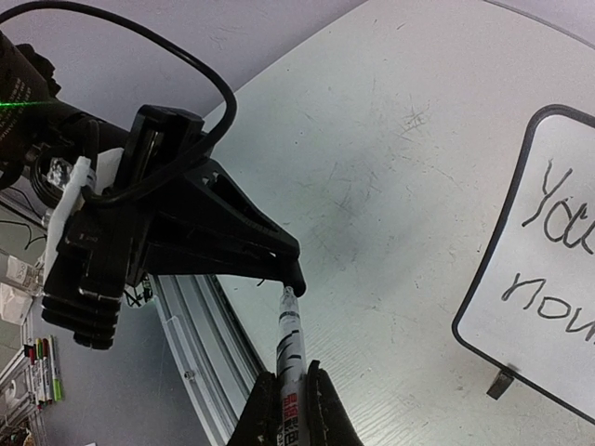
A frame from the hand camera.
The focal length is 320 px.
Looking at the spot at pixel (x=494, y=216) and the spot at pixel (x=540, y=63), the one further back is the spot at pixel (x=540, y=63).
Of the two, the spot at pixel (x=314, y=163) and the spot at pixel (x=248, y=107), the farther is the spot at pixel (x=248, y=107).
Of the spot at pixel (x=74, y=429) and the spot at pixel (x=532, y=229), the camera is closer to the spot at pixel (x=532, y=229).
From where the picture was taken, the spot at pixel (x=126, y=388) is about 38.3cm away.
